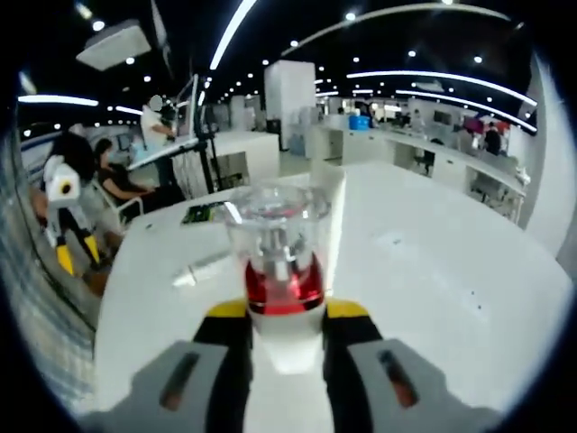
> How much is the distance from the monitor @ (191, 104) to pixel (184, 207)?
A straight line from the monitor @ (191, 104) to pixel (184, 207) would be 356 millimetres long.
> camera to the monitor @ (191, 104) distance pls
The z-distance from the camera to the monitor @ (191, 104) is 498 millimetres.
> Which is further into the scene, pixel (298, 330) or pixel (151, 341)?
Seen from the camera, of pixel (298, 330) and pixel (151, 341) the further one is pixel (151, 341).
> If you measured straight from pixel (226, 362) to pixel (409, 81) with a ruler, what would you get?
Measured point to point, pixel (226, 362) and pixel (409, 81) are 5991 millimetres apart.
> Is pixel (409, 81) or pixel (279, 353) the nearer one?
Out of pixel (409, 81) and pixel (279, 353), closest to the camera is pixel (279, 353).
